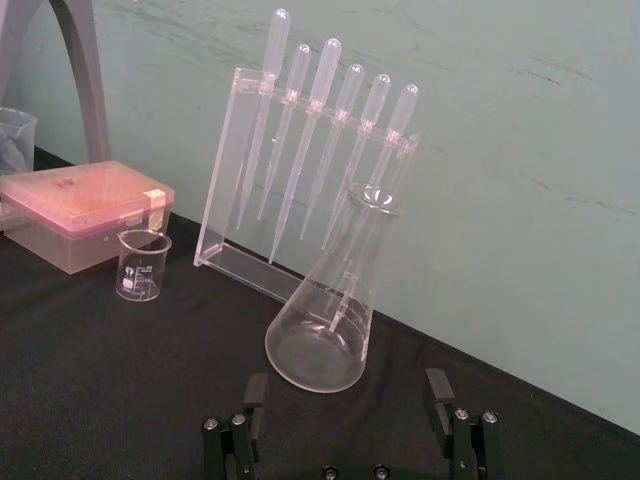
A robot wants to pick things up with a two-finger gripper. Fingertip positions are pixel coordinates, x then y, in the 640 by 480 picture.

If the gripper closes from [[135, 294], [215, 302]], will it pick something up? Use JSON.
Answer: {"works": false, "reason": "slips"}

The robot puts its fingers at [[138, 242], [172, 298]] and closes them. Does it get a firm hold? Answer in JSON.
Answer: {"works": true}

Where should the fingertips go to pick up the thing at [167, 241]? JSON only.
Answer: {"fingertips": [[100, 266], [179, 273]]}

